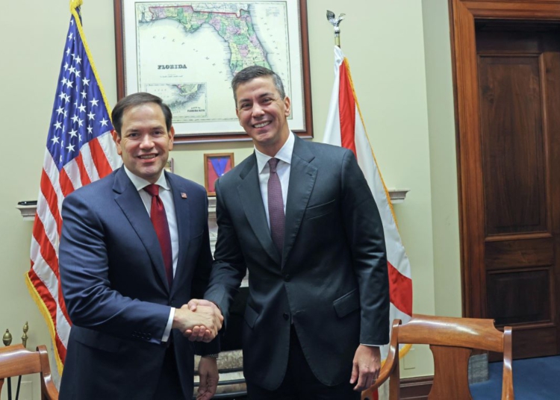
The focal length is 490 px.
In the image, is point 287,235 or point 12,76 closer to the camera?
point 287,235

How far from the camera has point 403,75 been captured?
10.4 feet

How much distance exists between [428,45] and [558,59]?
1187 mm

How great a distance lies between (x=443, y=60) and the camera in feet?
11.5

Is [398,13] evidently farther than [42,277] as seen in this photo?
Yes

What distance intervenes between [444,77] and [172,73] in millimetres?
1919

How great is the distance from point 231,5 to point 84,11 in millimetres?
882

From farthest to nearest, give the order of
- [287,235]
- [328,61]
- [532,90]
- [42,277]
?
[532,90] > [328,61] > [42,277] > [287,235]

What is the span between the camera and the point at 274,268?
1507 mm

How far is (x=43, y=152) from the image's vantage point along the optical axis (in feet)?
9.41

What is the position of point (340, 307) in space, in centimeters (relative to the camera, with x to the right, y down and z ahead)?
(18, 32, 148)

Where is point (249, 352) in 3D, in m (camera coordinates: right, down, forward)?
(-0.10, 0.48, 1.55)

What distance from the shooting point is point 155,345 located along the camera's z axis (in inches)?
55.7

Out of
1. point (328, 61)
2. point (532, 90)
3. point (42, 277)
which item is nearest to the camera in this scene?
point (42, 277)

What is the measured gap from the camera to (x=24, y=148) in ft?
9.37

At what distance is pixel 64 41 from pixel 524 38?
130 inches

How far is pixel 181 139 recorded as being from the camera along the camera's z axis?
9.80ft

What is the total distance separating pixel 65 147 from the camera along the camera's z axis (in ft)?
8.32

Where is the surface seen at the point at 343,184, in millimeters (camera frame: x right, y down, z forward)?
(197, -47, 1502)

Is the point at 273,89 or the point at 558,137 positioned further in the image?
the point at 558,137

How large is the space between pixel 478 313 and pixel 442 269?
0.44 meters

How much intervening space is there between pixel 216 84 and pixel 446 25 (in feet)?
5.71

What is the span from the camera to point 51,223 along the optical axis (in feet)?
8.32
